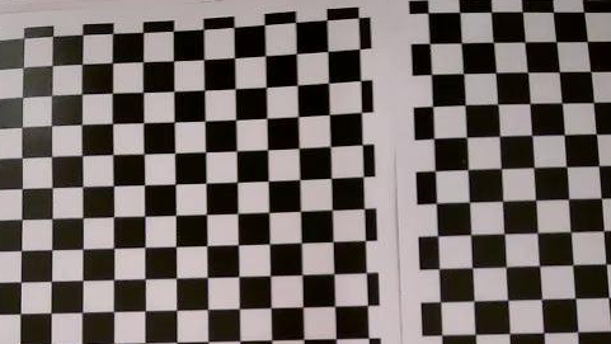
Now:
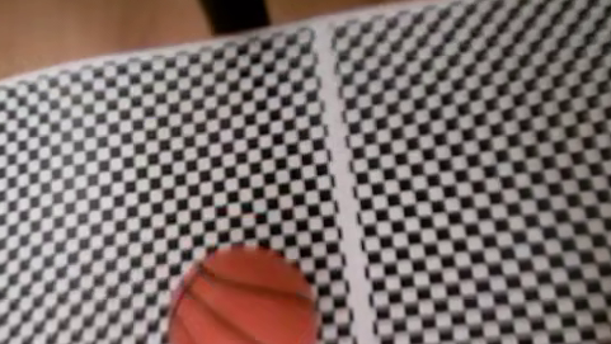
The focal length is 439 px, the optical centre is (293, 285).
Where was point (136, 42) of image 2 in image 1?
out of view
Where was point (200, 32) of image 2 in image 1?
out of view
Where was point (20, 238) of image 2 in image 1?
out of view
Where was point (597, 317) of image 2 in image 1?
out of view
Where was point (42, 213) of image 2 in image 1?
out of view
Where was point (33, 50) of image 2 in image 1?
out of view
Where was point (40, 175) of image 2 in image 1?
out of view
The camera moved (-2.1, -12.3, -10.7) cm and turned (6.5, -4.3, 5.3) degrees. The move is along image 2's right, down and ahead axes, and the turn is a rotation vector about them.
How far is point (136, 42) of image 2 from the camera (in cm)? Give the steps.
Same point in image 1: out of view, so can't triangulate
Depth by eye ≈ 79.3 cm
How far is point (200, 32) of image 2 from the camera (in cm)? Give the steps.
Same point in image 1: out of view, so can't triangulate
Depth by eye ≈ 78.0 cm
